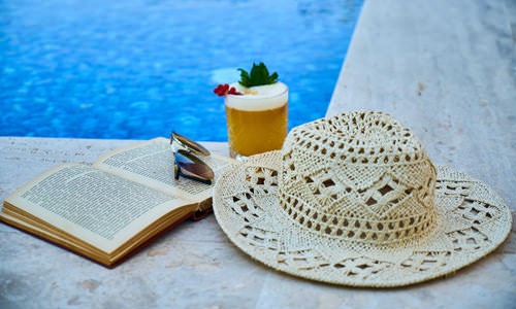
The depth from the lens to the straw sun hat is ninety-nine centimetres.
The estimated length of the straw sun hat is thirty-five centimetres.
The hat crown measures eighteen centimetres across.
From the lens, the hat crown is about ninety-eight centimetres away.
